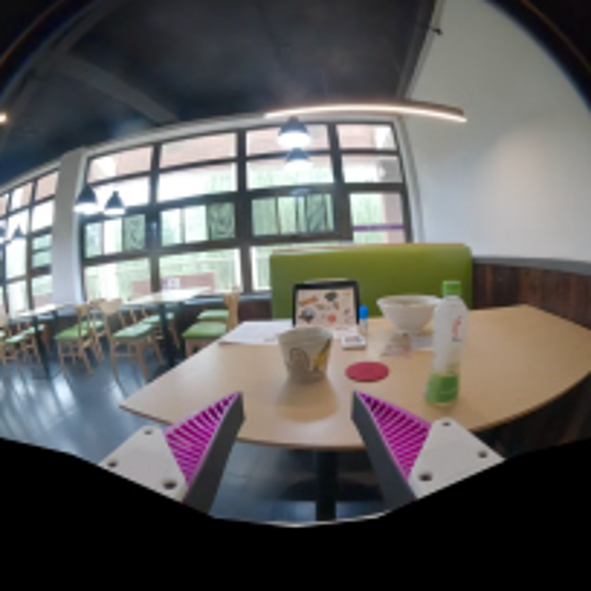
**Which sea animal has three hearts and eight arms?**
An octopus

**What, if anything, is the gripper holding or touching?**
The gripper is open and holding nothing.

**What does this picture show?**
It shows a gripper with magenta ribbed fingers facing a table of items in a bright restaurant-like room.

**Estimate how far from the lens the small red disc near x=366, y=372 is. Use cm. Roughly is fine.**
47 cm.

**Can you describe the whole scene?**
A light wooden table in a dining area holds a paper cup, a white bowl, a bottle with a green cap and base, a red disc and a small framed display. Behind it is a green padded bench, with more tables and green-seated chairs off to the left. Large windows with dark frames fill the far wall, and lamps hang from a dark ceiling.

**What's the range from the camera to the green bottle near x=444, y=354 (cm)? Roughly is fine.**
31 cm.

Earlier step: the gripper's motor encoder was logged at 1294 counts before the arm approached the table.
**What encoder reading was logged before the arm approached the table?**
1294 counts

